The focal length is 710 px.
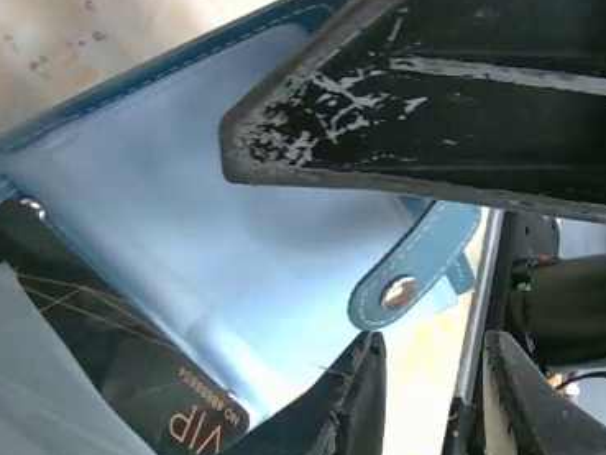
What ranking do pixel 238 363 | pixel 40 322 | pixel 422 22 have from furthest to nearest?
pixel 238 363
pixel 40 322
pixel 422 22

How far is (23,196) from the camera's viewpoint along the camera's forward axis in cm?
16.1

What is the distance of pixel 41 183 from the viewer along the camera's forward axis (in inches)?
6.47

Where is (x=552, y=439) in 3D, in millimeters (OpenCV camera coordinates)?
(30, 26, 81)

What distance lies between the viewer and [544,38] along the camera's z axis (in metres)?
0.117

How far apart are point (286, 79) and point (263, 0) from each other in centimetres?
13.4

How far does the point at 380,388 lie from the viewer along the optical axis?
0.122 meters

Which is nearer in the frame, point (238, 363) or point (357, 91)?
point (357, 91)

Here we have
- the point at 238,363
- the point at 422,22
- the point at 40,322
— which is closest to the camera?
the point at 422,22

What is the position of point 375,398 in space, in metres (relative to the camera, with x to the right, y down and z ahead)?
(0.012, 0.027, 0.113)

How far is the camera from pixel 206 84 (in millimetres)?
157

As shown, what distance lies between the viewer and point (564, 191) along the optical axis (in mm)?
124

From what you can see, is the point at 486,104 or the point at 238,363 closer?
the point at 486,104

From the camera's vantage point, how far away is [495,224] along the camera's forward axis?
39.4 cm

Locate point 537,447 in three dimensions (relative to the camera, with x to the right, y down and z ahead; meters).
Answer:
(0.028, 0.026, 0.079)

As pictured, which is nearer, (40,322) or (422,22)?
(422,22)

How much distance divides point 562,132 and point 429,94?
0.084 feet

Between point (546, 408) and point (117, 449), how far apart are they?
0.098 meters

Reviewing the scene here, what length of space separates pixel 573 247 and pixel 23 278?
421 millimetres

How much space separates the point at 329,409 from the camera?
96 millimetres

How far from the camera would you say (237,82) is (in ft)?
0.512
